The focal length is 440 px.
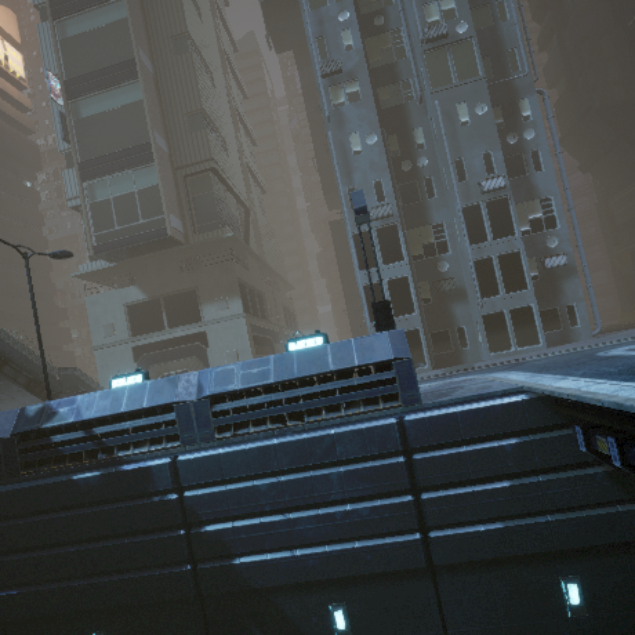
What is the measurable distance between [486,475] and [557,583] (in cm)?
296

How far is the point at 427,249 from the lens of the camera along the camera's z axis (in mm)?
26623

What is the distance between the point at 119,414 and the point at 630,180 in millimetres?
44643

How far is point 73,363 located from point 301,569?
52236 millimetres

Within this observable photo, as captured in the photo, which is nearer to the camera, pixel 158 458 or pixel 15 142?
pixel 158 458

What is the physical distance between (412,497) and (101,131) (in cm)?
3227

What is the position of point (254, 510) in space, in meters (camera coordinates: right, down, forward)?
(-1.60, 4.92, 10.83)

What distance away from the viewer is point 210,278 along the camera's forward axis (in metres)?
32.1

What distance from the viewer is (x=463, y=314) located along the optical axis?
84.9 ft

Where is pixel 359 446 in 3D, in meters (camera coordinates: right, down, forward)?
(1.03, 3.20, 10.66)

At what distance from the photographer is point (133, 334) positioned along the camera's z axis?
32.7m

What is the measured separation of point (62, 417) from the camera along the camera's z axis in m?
12.4

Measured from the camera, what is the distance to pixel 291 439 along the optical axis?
35.8 ft

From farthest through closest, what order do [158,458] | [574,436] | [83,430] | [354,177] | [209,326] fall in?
[209,326] > [354,177] > [83,430] > [158,458] > [574,436]

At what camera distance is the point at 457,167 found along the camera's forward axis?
25366 mm

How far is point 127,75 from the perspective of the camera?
31.3 meters

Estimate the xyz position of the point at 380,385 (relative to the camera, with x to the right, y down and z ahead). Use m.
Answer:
(1.63, 1.82, 11.45)

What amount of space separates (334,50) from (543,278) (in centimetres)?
1765

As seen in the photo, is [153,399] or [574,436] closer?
[574,436]

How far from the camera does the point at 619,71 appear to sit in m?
36.9

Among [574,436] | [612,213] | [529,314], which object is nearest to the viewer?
[574,436]

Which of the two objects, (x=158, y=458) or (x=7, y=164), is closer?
(x=158, y=458)

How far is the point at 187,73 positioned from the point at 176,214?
1105 cm
